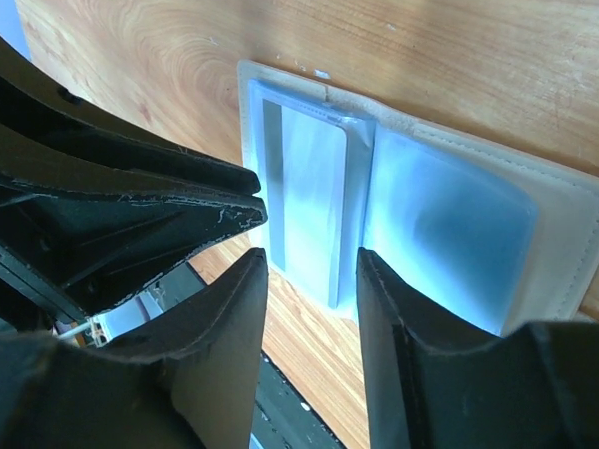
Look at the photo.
[request] Please say if the card holder located at 487,221 is on the left or right of the tool.
[reply] right
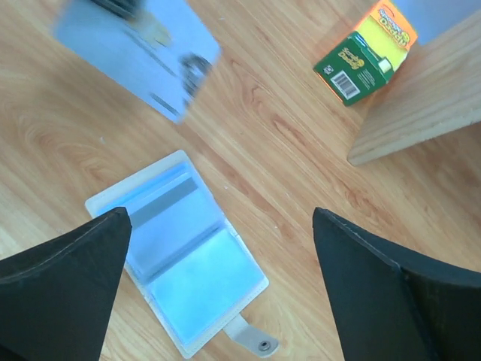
[request] Please say if the card holder located at 195,272 is on the left or right of the tool.
[reply] left
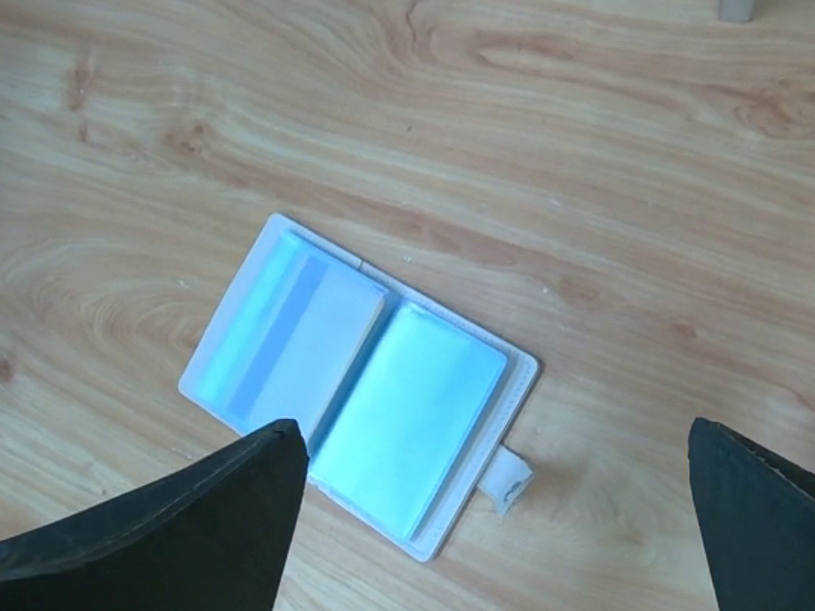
[request] Please say if the card holder located at 334,351 is on the left or right of the tool.
[reply] left
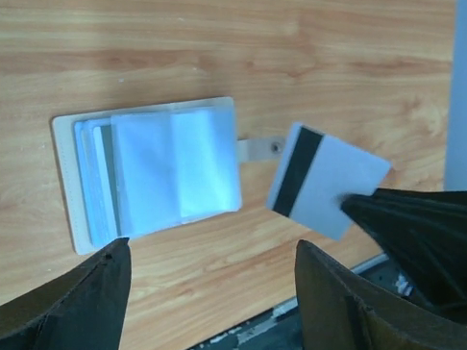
[request] Please say if the whitish credit card located at 329,169 is on the left or right of the tool.
[reply] right
